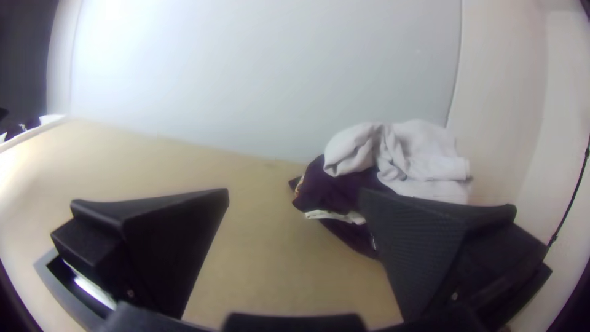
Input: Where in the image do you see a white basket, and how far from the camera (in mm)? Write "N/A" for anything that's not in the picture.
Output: N/A
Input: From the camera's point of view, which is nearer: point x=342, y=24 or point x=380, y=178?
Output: Point x=380, y=178 is in front.
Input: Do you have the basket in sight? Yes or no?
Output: No.
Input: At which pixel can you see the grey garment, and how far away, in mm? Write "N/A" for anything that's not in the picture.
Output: x=405, y=154, 278 millimetres
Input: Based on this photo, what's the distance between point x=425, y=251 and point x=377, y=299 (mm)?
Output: ~221 millimetres
